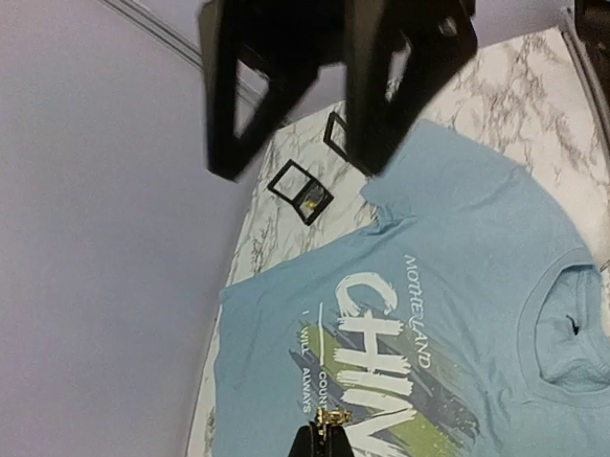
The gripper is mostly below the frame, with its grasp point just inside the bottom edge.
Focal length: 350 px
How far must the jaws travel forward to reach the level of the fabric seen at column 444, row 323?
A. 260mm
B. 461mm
A
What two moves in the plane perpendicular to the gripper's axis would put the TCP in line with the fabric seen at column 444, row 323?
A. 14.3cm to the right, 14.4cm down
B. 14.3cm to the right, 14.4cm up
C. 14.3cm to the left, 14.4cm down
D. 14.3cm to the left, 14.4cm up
A
